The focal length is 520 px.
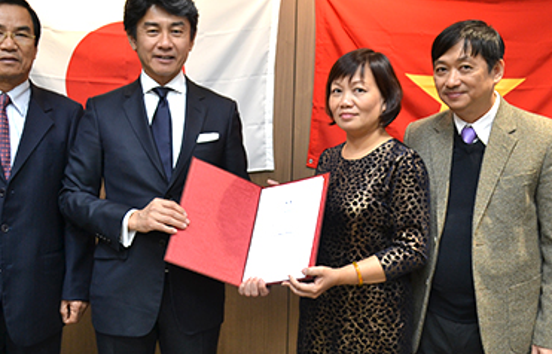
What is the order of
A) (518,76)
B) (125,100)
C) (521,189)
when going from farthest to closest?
(518,76)
(125,100)
(521,189)

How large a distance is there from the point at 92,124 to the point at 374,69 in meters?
0.97

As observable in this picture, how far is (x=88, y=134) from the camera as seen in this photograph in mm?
1828

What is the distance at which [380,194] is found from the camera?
1.61 meters

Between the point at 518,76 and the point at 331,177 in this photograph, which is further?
the point at 518,76

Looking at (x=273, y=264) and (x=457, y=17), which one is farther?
(x=457, y=17)

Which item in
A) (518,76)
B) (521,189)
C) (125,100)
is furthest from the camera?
(518,76)

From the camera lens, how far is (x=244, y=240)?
1.70 m

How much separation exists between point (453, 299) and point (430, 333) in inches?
5.6

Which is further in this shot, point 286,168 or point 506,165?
point 286,168

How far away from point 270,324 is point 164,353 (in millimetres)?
987

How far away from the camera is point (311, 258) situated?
5.05 ft

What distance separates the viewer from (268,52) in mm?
2676

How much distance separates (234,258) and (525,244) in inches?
36.3

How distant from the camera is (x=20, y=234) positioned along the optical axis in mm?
1904

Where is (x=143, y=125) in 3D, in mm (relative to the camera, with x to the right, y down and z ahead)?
(-445, -175, 1796)

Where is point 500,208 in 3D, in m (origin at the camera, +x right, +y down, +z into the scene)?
(0.70, 0.10, 1.57)

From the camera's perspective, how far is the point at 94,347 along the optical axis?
287 cm

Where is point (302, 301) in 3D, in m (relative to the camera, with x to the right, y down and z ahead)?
(0.09, 0.42, 1.76)

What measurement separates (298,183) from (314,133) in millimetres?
1046

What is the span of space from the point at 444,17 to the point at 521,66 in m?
0.47

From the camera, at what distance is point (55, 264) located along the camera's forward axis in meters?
1.97

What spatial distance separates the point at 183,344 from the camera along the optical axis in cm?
179
